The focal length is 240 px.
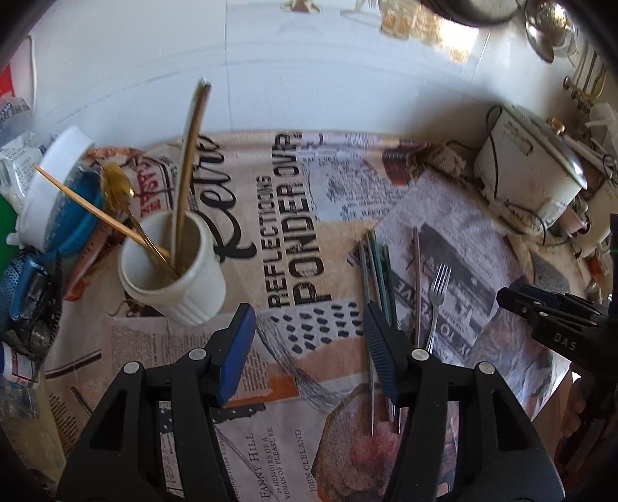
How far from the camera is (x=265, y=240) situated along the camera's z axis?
0.297 meters

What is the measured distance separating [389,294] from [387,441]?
176 mm

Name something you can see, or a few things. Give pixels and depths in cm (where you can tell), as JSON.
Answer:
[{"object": "silver fork", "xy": [438, 294], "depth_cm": 27.9}, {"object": "long gold handle", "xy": [191, 155], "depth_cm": 17.2}, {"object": "bench", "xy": [270, 444], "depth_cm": 17.1}, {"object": "gold spoon", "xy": [116, 189], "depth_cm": 15.3}, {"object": "white appliance", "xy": [529, 162]}, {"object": "white-and-blue tub", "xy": [58, 193]}]

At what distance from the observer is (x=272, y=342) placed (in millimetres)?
231

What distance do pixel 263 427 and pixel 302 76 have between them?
44.5cm

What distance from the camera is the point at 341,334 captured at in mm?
243

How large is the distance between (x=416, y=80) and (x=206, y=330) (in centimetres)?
48.9

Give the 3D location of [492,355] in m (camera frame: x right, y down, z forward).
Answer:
(0.256, 0.149, 0.235)

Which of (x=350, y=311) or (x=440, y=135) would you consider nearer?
(x=350, y=311)

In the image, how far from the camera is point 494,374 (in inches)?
2.23

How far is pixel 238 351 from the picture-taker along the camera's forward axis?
8.9 cm

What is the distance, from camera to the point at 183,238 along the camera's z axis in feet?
0.647

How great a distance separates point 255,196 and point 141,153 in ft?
0.685

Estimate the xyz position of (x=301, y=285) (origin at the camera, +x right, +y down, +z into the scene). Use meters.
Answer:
(-0.009, 0.042, 0.269)

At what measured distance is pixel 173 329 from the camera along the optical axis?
22.1 cm

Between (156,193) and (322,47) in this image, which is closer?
(322,47)

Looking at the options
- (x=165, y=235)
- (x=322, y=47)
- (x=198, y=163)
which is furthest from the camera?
(x=198, y=163)

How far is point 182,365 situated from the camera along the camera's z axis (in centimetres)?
6.7
